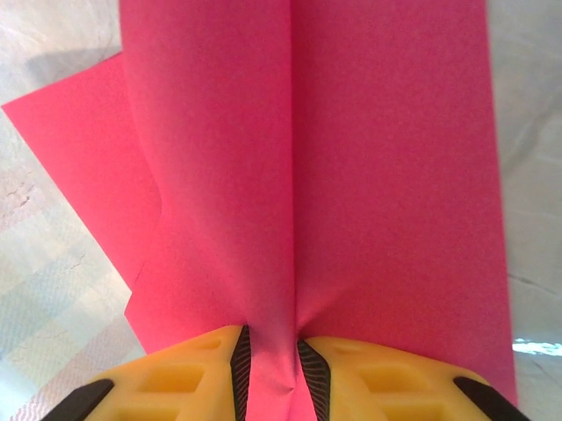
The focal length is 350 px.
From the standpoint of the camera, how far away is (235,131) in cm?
6.1

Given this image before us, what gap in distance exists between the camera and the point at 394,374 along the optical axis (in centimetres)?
6.9

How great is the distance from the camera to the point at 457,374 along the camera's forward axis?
0.062 meters

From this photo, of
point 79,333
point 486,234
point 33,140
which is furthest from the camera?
point 79,333

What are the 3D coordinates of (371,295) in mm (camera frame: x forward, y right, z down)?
(69, 19, 17)

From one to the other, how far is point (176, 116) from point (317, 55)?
0.028 metres

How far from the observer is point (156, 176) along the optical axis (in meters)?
0.076

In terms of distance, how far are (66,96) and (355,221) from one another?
68 millimetres

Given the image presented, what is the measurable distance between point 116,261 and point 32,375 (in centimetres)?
21.7

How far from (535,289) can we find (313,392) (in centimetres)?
5.0

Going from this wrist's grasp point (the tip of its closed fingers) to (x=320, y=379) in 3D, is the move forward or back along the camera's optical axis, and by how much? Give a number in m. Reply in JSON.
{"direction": "back", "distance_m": 0.020}

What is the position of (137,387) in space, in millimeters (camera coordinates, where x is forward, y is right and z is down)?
(60, -25, 31)

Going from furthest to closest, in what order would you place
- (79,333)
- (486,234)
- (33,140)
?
(79,333) > (33,140) > (486,234)

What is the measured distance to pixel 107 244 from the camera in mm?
97

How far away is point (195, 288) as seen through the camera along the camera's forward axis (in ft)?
0.292

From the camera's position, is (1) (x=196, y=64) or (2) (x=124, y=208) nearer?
(1) (x=196, y=64)

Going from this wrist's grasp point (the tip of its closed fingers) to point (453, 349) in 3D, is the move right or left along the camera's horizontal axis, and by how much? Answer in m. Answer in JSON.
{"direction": "right", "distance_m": 0.033}

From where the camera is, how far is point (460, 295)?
0.200ft

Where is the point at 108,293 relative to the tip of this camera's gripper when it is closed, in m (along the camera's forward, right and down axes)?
(0.030, -0.062, -0.006)

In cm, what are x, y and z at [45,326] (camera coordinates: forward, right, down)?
(17.4, -11.8, 5.9)

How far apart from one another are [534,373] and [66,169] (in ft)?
0.369

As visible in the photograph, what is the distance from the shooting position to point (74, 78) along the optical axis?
2.88 inches

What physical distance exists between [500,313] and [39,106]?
0.346ft

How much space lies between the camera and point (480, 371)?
67mm

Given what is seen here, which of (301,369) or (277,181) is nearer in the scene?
(277,181)

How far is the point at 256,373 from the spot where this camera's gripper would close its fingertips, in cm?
1.4

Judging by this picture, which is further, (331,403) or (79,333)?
(79,333)
